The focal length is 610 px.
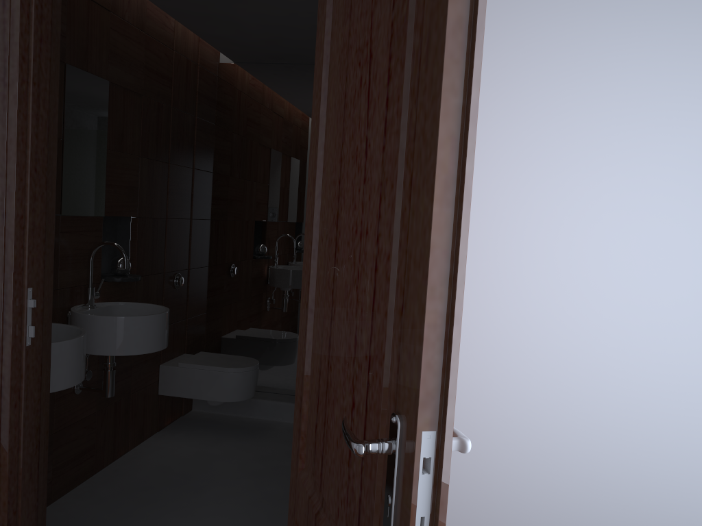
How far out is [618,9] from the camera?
1.17 metres

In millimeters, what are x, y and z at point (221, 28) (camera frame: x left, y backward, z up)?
(702, -3302, 1275)

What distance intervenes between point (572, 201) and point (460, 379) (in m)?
0.43

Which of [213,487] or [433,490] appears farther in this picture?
[213,487]

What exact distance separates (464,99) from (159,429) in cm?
347

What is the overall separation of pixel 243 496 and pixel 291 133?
225 cm

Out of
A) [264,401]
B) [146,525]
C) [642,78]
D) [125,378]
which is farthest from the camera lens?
[264,401]

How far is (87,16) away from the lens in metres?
2.66

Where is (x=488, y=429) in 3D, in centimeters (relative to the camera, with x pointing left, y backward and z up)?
(-28, -126, -35)

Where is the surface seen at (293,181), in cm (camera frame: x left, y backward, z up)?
(38, -400, 53)

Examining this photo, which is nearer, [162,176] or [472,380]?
[472,380]

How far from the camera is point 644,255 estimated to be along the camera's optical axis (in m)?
1.18

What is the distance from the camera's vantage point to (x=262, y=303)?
4086 mm

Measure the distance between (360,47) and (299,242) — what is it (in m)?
3.14

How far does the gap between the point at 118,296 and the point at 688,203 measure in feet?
8.71

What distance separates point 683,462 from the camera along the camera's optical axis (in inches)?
47.0

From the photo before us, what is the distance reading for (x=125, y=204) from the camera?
308cm

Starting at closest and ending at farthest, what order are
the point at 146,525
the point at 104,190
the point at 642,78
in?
1. the point at 642,78
2. the point at 146,525
3. the point at 104,190

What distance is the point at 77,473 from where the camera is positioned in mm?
2848

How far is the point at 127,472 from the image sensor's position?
120 inches

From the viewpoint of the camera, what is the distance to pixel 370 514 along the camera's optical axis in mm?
756

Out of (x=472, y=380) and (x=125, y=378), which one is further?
(x=125, y=378)

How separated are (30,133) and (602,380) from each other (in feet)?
4.44
